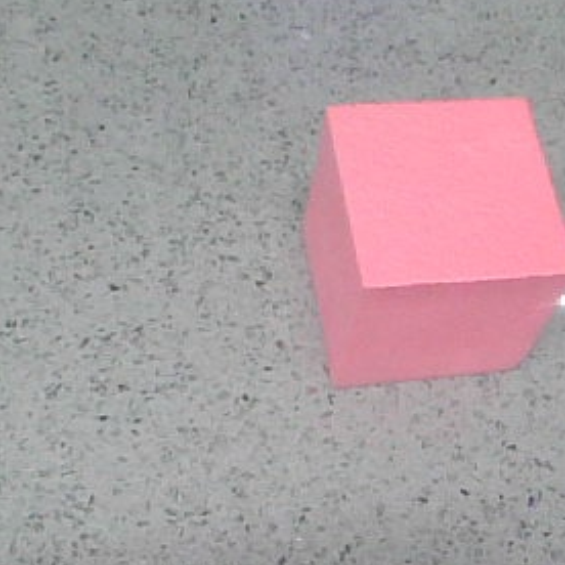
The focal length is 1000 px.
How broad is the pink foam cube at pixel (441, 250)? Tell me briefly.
Something like 7.7 cm.
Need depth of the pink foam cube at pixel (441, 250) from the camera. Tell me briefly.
Somewhere near 26.1 cm.
